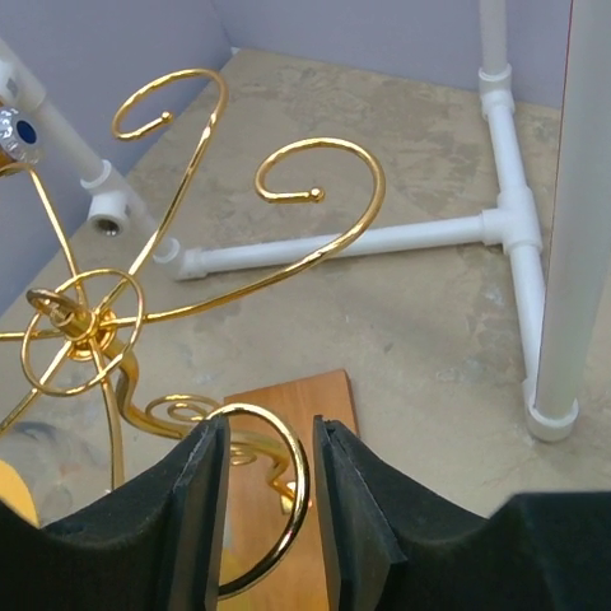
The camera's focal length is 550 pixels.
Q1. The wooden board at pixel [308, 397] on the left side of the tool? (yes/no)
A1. No

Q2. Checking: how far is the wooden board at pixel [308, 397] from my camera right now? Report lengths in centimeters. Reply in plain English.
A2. Estimated at 49.9 centimeters.

